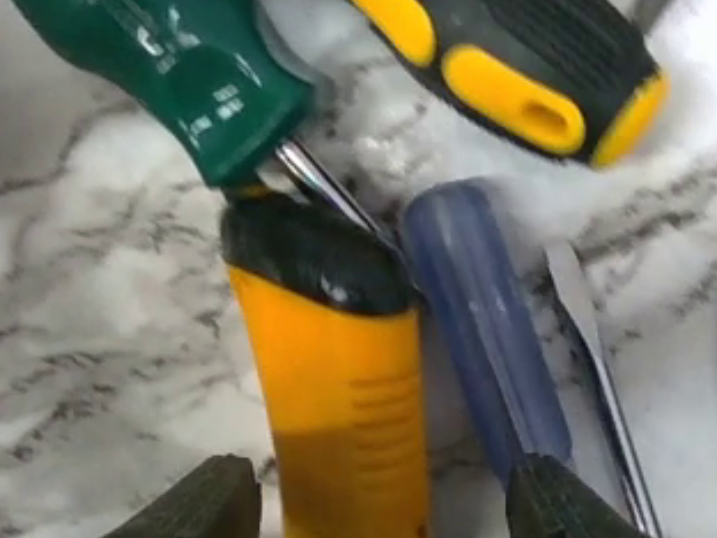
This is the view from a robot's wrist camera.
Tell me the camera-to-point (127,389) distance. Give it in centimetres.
about 18.5 cm
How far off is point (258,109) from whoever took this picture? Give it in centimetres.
about 14.5 cm
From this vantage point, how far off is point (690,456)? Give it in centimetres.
about 15.5 cm
